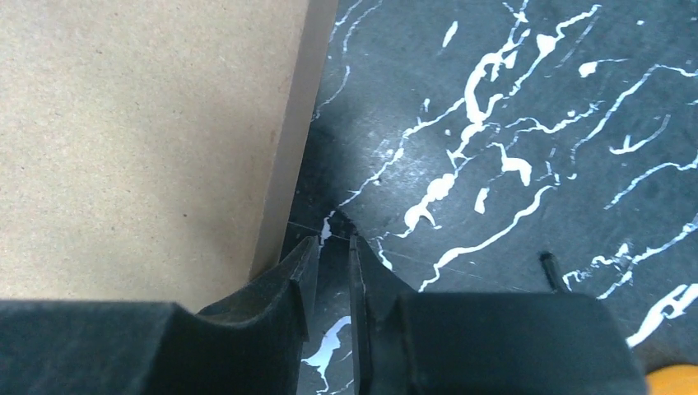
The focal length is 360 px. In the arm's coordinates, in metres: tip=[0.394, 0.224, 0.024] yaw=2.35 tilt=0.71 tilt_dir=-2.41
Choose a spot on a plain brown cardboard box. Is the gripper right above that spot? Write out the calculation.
Plain brown cardboard box: pixel (158, 90)
Where the gripper would land: (330, 239)
Error right in the image ≈ -0.065 m
Error up in the image ≈ 0.062 m
Image right, in the arm's axes = (cos(yaw), sin(yaw)) = (cos(2.35), sin(2.35)) = (-0.703, 0.711)
Image up, in the arm's axes = (-sin(yaw), cos(yaw)) = (-0.711, -0.703)
Move = error right × image right + error up × image up = -0.065 × (-0.703, 0.711) + 0.062 × (-0.711, -0.703) = (0.002, -0.090) m
Goal = tip + move = (0.394, 0.224) + (0.002, -0.090) = (0.396, 0.134) m
Length of the move = √(0.002² + (-0.090)²) = 0.090 m
Lined up (within 0.02 m)? 0.090 ≥ 0.02, so no
